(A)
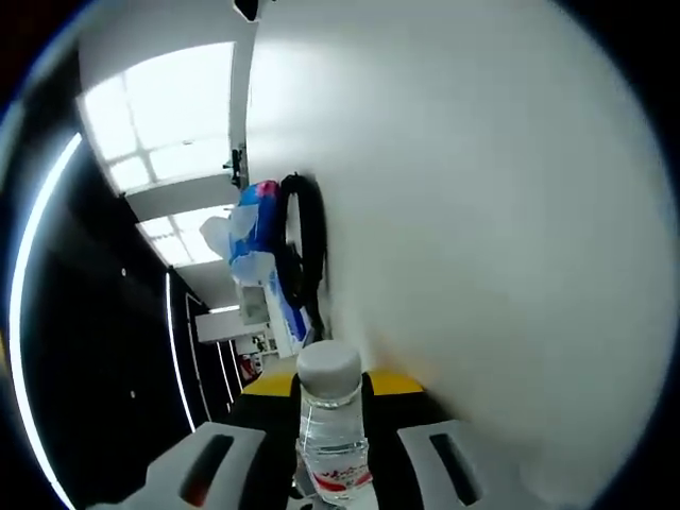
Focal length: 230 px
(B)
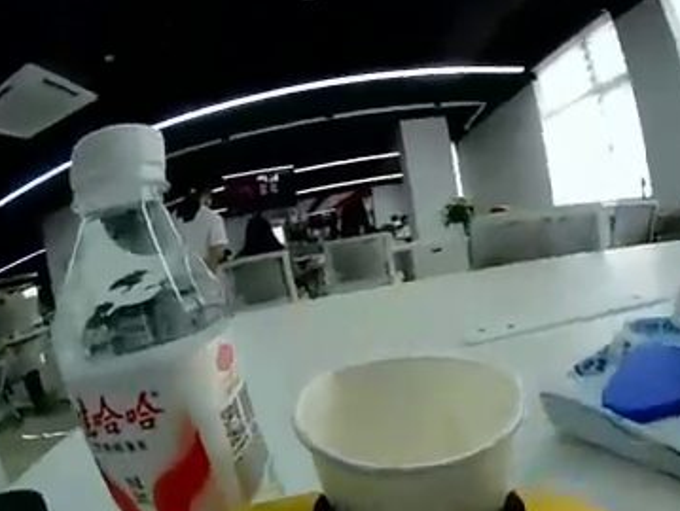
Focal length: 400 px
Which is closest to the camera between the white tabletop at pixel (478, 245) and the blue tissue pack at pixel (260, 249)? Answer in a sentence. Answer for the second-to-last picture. The white tabletop is closest.
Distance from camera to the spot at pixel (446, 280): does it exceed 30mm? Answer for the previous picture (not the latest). yes
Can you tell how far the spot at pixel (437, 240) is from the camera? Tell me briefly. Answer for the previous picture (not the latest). 85mm.
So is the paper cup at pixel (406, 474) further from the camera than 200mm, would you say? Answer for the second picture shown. no
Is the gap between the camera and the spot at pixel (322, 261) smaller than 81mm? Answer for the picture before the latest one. no
